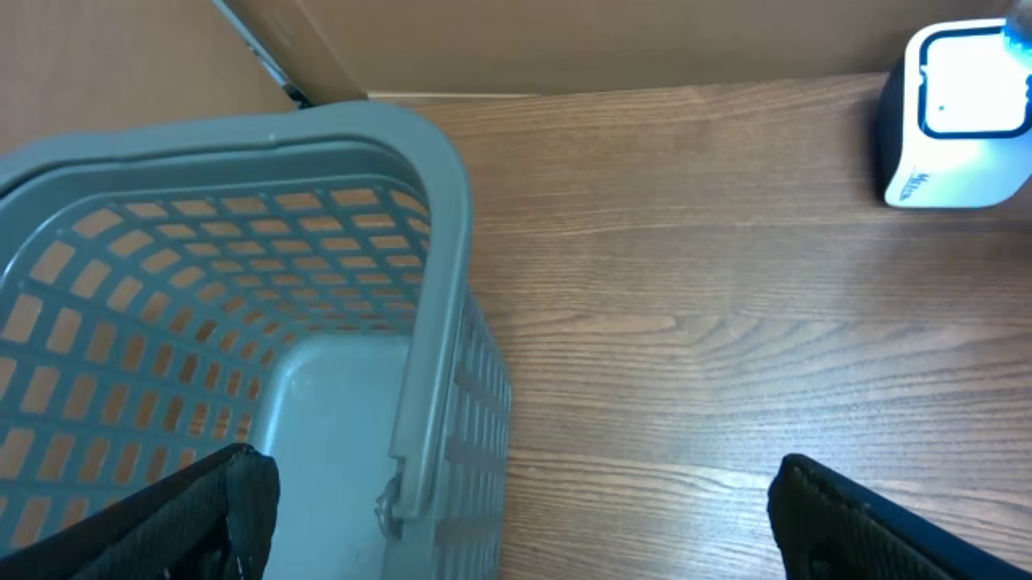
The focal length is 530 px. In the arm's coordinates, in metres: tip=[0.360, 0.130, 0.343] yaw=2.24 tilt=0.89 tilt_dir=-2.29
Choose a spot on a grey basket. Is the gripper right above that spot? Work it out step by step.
Grey basket: pixel (223, 256)
Going straight down, the gripper lands at: (611, 513)
Gap right in the picture ≈ -0.245 m
Gap up in the picture ≈ 0.159 m
Picture right, in the arm's axes = (cos(yaw), sin(yaw)) = (cos(2.24), sin(2.24)) = (-0.620, 0.784)
Picture up, in the arm's axes = (-sin(yaw), cos(yaw)) = (-0.784, -0.620)
Move = gap right × picture right + gap up × picture up = -0.245 × (-0.620, 0.784) + 0.159 × (-0.784, -0.620) = (0.027, -0.291) m
New position = tip + move = (0.360, 0.130) + (0.027, -0.291) = (0.387, -0.161) m
Distance to move = √(0.027² + (-0.291)²) = 0.292 m
Lined up (within 0.02 m)? 0.292 ≥ 0.02, so no
